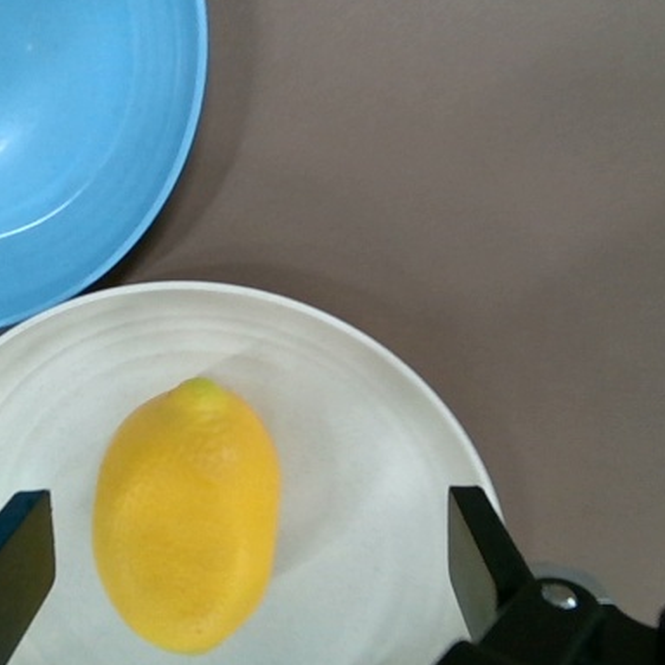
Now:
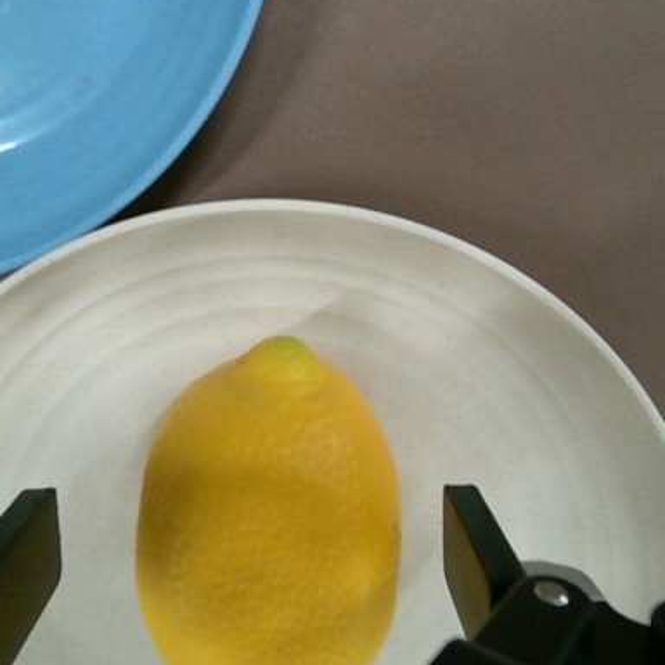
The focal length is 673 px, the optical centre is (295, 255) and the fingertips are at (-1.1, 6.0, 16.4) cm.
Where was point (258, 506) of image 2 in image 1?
[173, 500]
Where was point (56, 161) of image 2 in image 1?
[47, 243]
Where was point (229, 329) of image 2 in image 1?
[172, 366]
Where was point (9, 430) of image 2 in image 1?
[9, 434]
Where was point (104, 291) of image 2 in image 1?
[80, 337]
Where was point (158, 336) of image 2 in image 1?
[119, 370]
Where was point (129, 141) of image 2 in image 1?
[99, 232]
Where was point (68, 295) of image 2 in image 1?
[54, 339]
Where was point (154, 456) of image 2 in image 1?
[107, 460]
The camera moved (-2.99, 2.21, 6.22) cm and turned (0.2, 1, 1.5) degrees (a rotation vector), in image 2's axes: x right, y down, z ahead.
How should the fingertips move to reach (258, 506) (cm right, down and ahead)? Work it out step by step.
Match in image 1: (173, 500)
Lens distortion: small
Without the rotation = (173, 500) rotated by (-0.2, -1, -1.5) degrees = (167, 507)
Parallax in x = 167 - 258 = -91 px
Pixels from centre = 167 - 295 = -128 px
Depth = (focal length * move right - pixels from centre * move ahead) / parallax = (673 * (-2.99) - (-128) * 6.22) / (-91) = (-2012.27 - (-796.16)) / (-91) = -1216.11 / (-91) = 13.4 cm
Right of the camera = (x - centre x) * depth / focal length = (258 - 295) * 13.4 / 673 = -0.7 cm
Down from the camera = (y - centre y) * depth / focal length = (506 - 255) * 13.4 / 673 = 5.0 cm
From the fingertips = (right, down, depth) - fingertips = (-0.7, 5.0, 13.4) - (-1.1, 6.0, 16.4) = (0.4, -1.0, -3.0) cm
Is that point where the fingertips would close? maybe
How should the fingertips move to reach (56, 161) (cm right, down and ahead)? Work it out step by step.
Match in image 1: (47, 243)
Lens distortion: small
Without the rotation = (47, 243) rotated by (-0.2, -1, -1.5) degrees = (33, 252)
Parallax in y = 252 - 161 = 91 px
Pixels from centre = 252 - 255 = -3 px
Depth = (focal length * move down - pixels from centre * move ahead) / parallax = (673 * 2.21 - (-3) * 6.22) / 91 = (1487.33 - (-18.66)) / 91 = 1505.99 / 91 = 16.5 cm
Right of the camera = (x - centre x) * depth / focal length = (56 - 295) * 16.5 / 673 = -5.9 cm
Down from the camera = (y - centre y) * depth / focal length = (161 - 255) * 16.5 / 673 = -2.3 cm
From the fingertips = (right, down, depth) - fingertips = (-5.9, -2.3, 16.5) - (-1.1, 6.0, 16.4) = (-4.8, -8.3, 0.1) cm
Is that point where the fingertips would close? no
